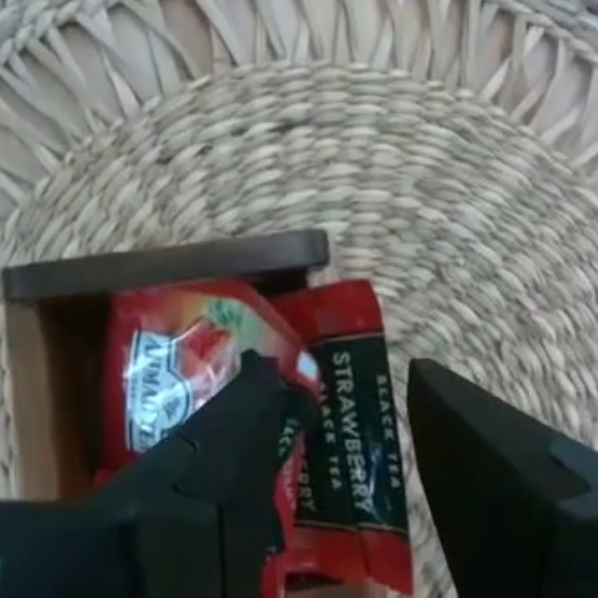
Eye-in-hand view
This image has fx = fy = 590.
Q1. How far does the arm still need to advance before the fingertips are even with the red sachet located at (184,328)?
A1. 20 millimeters

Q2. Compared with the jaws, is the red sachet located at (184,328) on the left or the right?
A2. left

